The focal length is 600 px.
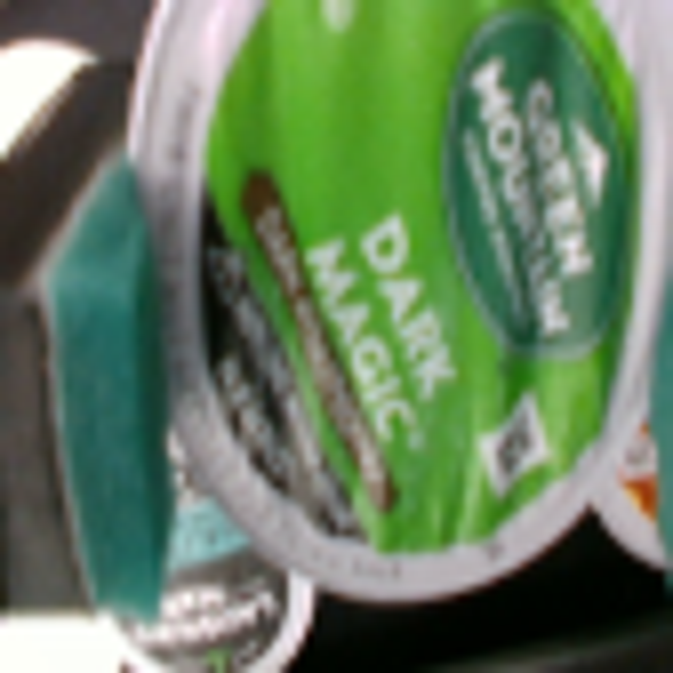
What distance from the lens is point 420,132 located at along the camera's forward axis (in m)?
0.088

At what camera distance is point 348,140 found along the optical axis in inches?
3.48

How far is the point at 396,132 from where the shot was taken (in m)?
0.088

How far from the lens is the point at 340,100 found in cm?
8.6

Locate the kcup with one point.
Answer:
(380, 300)

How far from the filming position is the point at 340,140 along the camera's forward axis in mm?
88

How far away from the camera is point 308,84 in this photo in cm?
8.6
